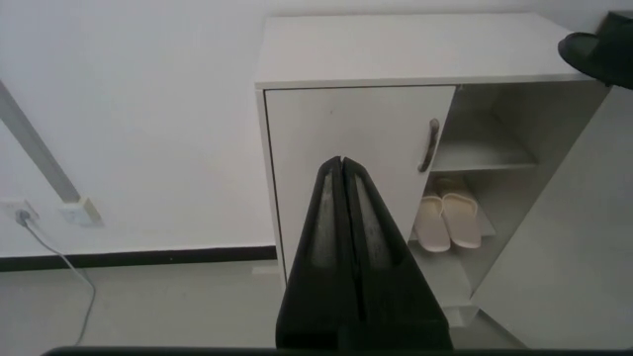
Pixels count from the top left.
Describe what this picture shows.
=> A black gripper points towards a white cabinet with a closed door and open shelves holding a pair of pale slippers, standing against a white wall.
Is pixel (221,125) more distant from the camera than 0.99 m? Answer yes or no.
=> No
So which is further, pixel (250,288) or pixel (571,144)? Tell me briefly.
=> Probably pixel (250,288).
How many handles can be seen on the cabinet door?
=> One handle.
The point seen at (564,236) — depth? Answer in a sentence.
=> It's roughly 0.563 m from the lens.
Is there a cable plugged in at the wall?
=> Yes, a pale cable is plugged in low on the left side of the wall.
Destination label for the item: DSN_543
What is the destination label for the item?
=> DSN_543
camera to pixel (575,171) distance pls
Answer in a sentence.
=> It's 0.507 m away.
